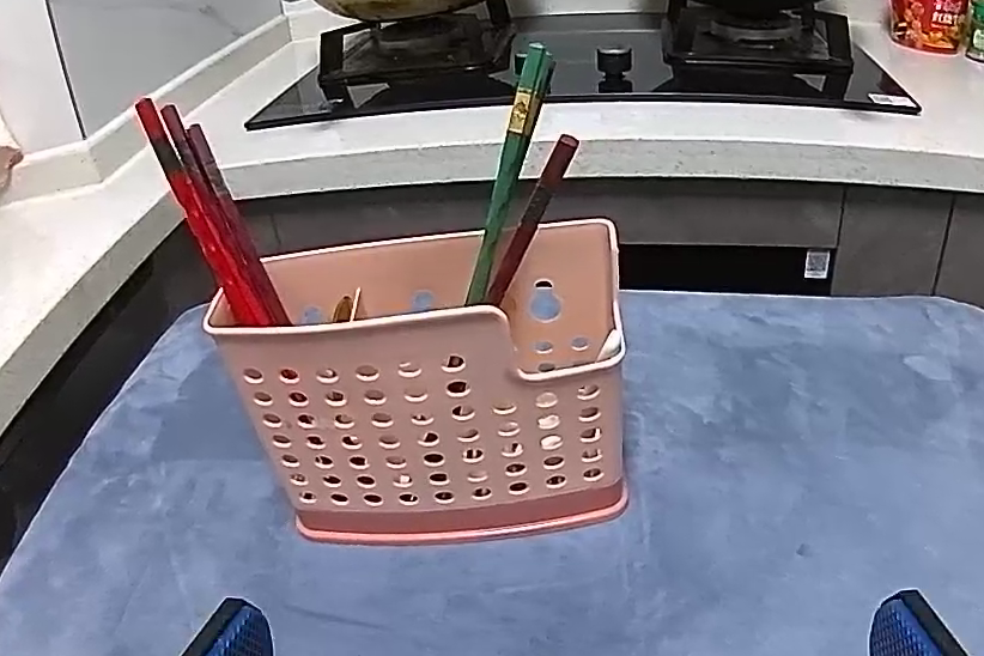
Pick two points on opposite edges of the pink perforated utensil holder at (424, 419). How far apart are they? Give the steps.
Real size: about 15.9 cm
Opposite edges: (406, 239), (437, 541)
Size in the image = sqrt((437 - 406)^2 + (541 - 239)^2) = 304 px
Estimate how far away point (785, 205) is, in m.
0.695
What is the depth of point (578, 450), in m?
0.362
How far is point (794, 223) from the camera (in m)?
0.707
